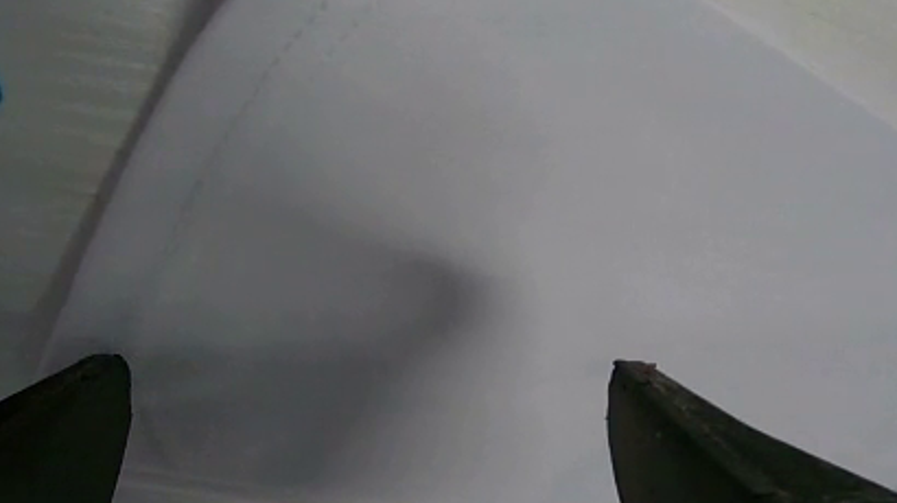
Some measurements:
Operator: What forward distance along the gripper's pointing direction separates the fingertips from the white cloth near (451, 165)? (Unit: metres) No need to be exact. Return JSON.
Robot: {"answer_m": 0.04}
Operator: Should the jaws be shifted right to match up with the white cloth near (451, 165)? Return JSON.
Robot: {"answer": true}
